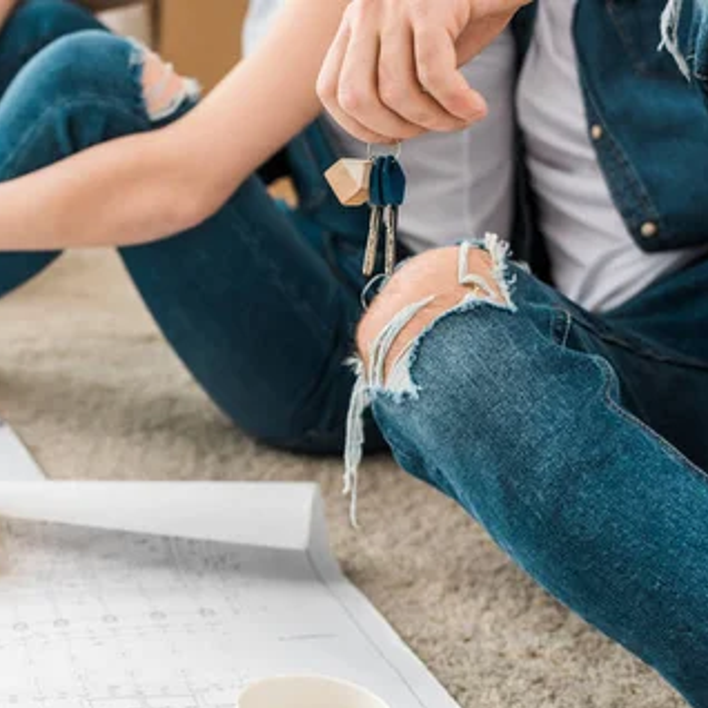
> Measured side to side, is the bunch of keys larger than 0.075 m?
No.
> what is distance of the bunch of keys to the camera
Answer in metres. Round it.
1.2 m.
